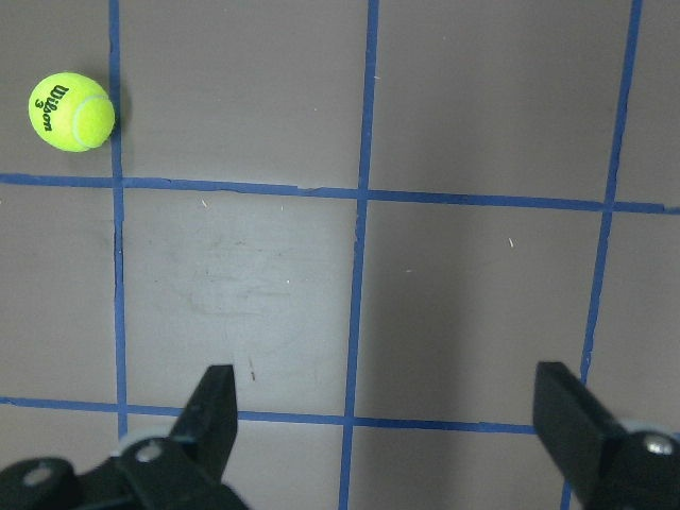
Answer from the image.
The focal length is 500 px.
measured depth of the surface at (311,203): 0.481 meters
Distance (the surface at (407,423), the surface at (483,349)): 0.111 meters
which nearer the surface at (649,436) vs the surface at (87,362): the surface at (649,436)
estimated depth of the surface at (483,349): 0.504 meters
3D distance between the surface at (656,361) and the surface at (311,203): 0.384 meters
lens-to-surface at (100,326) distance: 0.503 meters
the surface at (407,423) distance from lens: 0.518 meters
